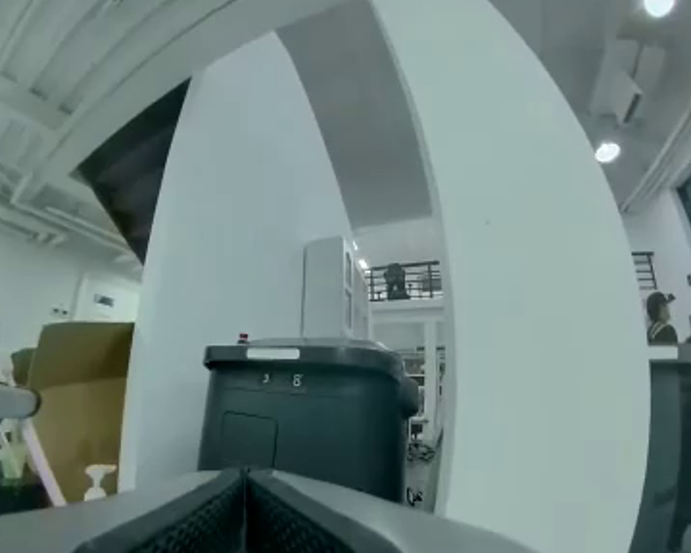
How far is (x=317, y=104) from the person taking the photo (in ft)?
12.518

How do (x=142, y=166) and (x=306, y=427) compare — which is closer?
(x=306, y=427)

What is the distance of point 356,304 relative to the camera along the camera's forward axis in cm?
215.6

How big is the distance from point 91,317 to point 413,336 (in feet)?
17.221

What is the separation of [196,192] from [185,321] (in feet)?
1.614

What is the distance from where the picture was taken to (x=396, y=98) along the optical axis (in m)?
3.825

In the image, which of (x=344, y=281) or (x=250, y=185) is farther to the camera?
(x=344, y=281)

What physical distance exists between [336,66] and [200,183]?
3229mm

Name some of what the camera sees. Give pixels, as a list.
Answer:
- toothbrush (41, 459)

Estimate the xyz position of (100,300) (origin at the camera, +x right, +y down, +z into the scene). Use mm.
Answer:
(-2882, 205, 2652)

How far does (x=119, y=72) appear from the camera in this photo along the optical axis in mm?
1040

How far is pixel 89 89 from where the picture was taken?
120.4 cm

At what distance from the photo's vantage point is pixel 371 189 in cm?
550.7

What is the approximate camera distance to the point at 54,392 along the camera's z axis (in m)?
0.526

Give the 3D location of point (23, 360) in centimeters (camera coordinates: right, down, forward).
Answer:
(-119.7, 28.5, 63.0)

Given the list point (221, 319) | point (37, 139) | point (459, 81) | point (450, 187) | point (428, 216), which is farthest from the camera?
point (428, 216)

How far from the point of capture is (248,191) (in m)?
1.358

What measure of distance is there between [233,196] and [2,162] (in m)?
2.319
